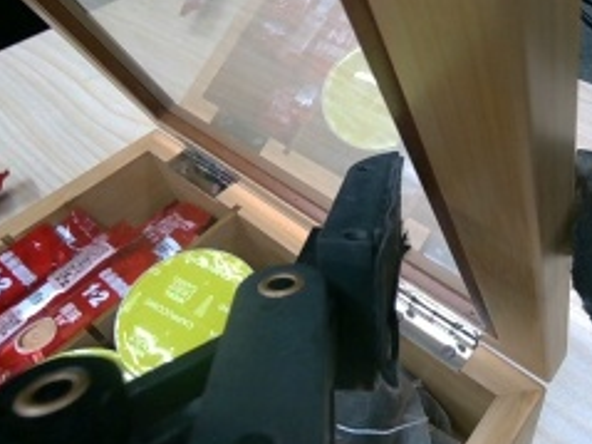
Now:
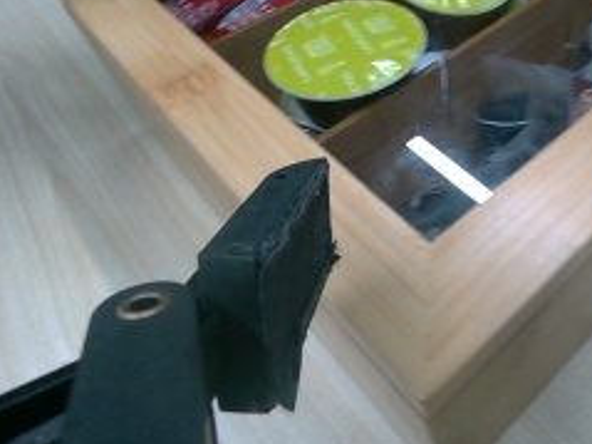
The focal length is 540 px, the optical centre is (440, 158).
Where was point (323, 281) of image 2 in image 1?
on the gripper
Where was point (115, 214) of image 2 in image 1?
out of view
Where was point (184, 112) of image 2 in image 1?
out of view
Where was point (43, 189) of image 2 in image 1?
out of view
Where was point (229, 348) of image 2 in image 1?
on the gripper
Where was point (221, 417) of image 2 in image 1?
out of view
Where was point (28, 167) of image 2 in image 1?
out of view
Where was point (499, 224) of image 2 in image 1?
out of view
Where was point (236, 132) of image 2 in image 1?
out of view
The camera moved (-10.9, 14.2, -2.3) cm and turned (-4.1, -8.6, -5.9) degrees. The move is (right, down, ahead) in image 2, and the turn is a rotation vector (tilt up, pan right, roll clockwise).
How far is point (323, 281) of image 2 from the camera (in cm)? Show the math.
Match in image 1: it moves with the camera, so can't triangulate
Depth by eye ≈ 10.7 cm
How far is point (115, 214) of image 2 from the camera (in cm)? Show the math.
Match in image 1: out of view, so can't triangulate
Depth by eye ≈ 24.1 cm
